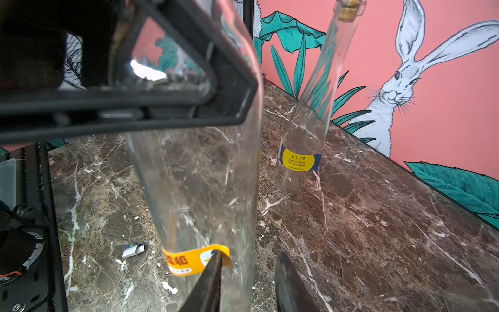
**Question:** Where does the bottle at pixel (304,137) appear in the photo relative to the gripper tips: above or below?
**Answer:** above

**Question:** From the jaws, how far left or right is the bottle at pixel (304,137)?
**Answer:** 8.9 centimetres to the right

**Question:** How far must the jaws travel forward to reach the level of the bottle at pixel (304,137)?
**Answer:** 20.3 centimetres

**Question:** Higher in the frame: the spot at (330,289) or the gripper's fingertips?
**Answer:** the gripper's fingertips

